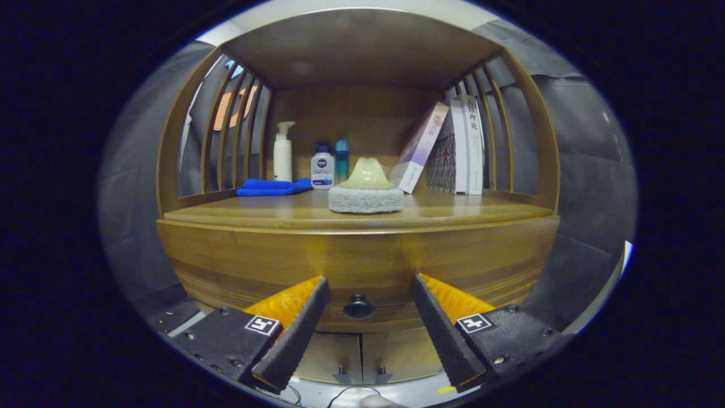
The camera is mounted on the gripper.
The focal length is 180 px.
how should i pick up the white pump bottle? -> grip it around the body and keep it upright, without pressing on the pump.
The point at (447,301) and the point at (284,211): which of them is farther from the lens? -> It would be the point at (284,211).
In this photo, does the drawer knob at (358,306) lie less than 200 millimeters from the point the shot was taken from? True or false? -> true
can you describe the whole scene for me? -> a wooden cabinet with an open shelf and slatted sides fills most of the view. on the shelf there are a few bottles, a blue cloth, some leaning and upright books, and a pale rounded object with a fuzzy grey base near the front edge. two black and orange gripper fingers reach in from below, near a drawer with a dark round knob.
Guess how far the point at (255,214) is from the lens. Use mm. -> Its depth is about 153 millimeters.
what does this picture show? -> a fisheye view of a gripper in front of a wooden cabinet with bottles, a blue cloth and books on its shelf.
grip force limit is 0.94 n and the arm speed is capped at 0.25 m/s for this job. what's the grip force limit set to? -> 0.94 n
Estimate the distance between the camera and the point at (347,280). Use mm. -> 137 millimeters or so.
